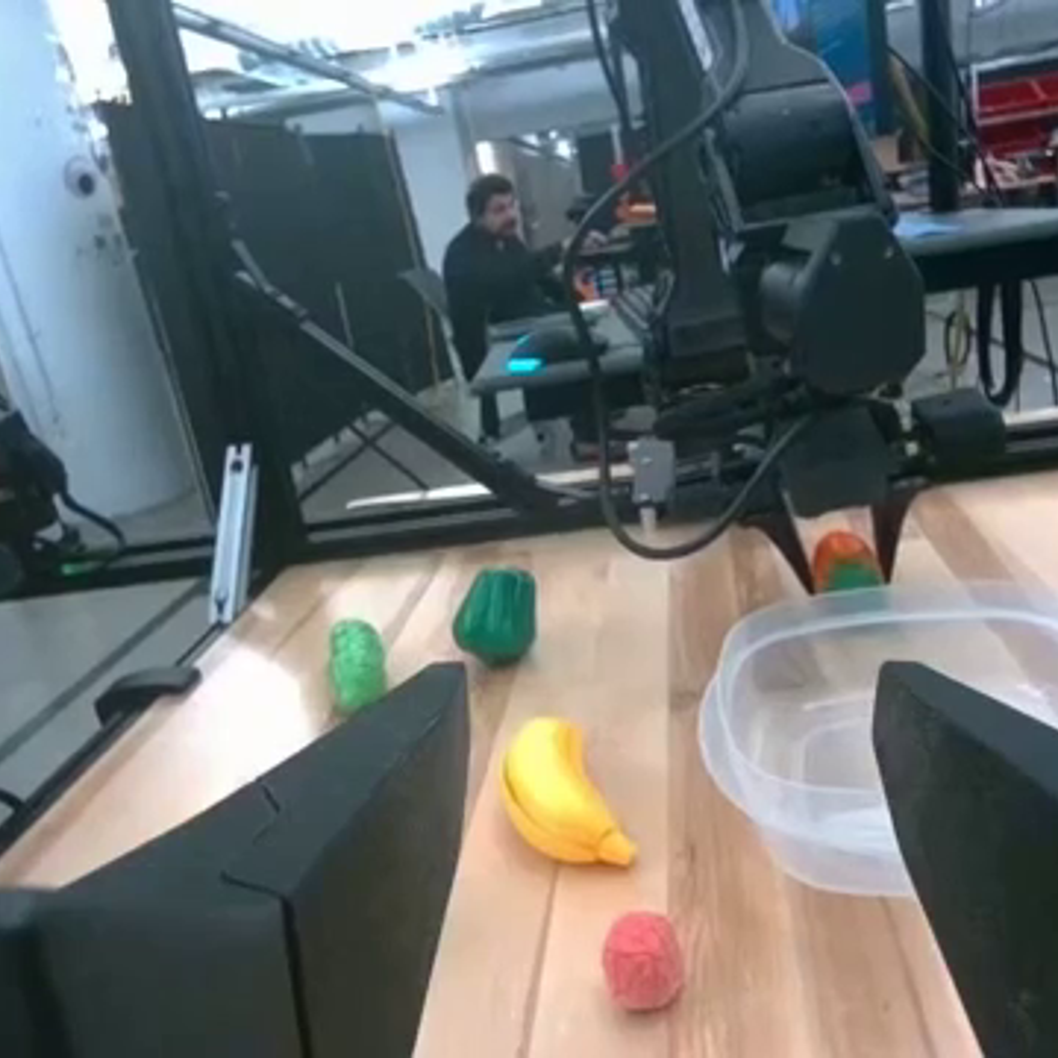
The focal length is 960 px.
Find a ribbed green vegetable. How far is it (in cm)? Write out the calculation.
Pixel: (495, 630)
Endpoints: (479, 659), (522, 572)
Size in pixels = sqrt((522 - 479)^2 + (659 - 572)^2) = 97 px
True size: about 5.6 cm
Depth = focal length * true size / size in pixels = 960 * 5.6 / 97 = 55.4 cm
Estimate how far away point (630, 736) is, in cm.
46.7
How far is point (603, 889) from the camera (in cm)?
36.6
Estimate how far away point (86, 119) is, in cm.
370.7
